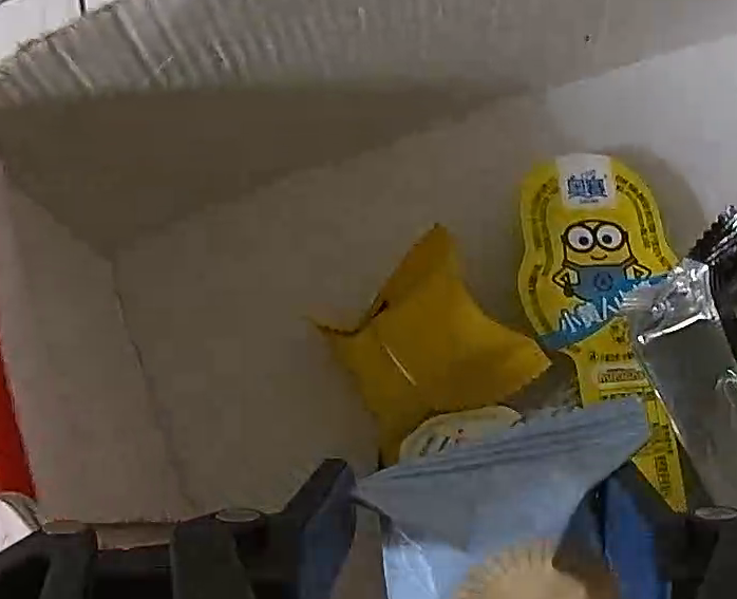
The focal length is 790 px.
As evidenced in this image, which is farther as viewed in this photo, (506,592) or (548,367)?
(548,367)

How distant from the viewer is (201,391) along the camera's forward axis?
257 millimetres

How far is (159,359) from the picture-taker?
26.0cm

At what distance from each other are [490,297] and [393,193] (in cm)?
4.8

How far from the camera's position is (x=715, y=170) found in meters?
0.256

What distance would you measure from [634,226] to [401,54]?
3.57 inches

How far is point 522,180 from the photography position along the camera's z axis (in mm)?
262

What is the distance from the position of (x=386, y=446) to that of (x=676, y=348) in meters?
0.089

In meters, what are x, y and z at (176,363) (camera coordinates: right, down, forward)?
(-0.065, 0.021, 0.260)

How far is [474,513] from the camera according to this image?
0.134 meters

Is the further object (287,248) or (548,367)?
(287,248)

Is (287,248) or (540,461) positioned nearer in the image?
(540,461)

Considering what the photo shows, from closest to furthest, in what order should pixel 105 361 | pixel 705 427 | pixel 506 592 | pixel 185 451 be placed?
pixel 506 592, pixel 705 427, pixel 105 361, pixel 185 451

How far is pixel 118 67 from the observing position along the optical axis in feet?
0.611

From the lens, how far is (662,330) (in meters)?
0.204

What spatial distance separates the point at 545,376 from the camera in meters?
0.231

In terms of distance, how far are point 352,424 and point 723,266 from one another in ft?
0.405

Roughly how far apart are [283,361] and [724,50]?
19.7 centimetres

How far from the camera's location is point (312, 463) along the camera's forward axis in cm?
24.8

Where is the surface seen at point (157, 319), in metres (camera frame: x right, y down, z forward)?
(-0.072, 0.007, 0.263)

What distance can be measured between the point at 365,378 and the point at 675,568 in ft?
0.478

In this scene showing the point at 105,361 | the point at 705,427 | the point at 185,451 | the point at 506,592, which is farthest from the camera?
the point at 185,451

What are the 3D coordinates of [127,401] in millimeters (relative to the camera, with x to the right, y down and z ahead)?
(-75, 31, 236)
